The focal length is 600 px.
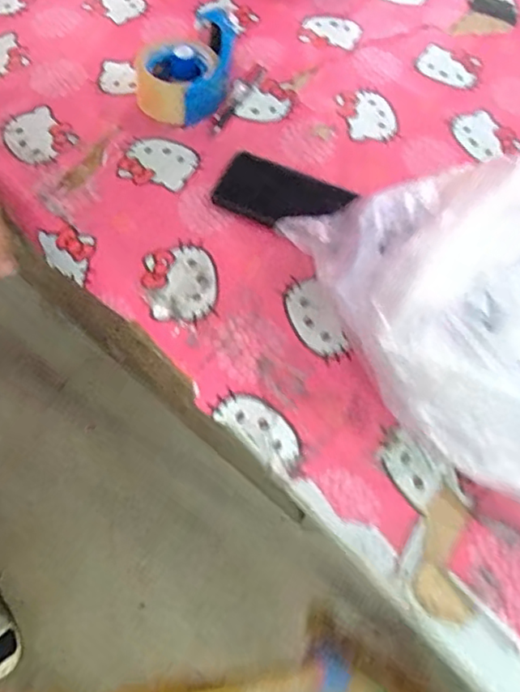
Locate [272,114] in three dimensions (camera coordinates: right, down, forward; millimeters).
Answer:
(15, -278, 684)

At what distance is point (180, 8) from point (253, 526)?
948 millimetres

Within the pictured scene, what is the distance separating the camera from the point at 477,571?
19.46 inches

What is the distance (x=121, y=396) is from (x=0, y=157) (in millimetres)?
789

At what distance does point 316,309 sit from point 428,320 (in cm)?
24.4

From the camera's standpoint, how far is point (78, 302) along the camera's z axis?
1255 millimetres

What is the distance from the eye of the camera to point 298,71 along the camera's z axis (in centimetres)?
72.1

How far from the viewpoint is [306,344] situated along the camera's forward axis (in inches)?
22.07

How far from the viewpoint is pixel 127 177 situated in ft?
2.043

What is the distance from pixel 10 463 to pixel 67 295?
0.361 metres

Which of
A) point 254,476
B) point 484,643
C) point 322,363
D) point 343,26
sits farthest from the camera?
point 254,476

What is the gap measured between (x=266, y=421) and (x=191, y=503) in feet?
2.611

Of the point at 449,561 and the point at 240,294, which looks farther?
the point at 240,294

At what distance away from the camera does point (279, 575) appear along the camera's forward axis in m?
1.208

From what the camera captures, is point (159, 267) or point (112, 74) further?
point (112, 74)

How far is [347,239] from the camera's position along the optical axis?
0.504 m

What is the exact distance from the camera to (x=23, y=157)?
621 mm

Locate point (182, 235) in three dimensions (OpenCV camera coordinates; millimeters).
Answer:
(-79, -112, 591)

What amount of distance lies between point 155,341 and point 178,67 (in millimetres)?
330

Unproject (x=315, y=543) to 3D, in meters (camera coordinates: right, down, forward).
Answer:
(0.099, 0.362, 1.236)

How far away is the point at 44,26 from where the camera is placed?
2.356 feet

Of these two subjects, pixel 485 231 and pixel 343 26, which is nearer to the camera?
pixel 485 231

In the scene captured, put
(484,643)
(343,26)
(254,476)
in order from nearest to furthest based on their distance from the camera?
(484,643)
(343,26)
(254,476)
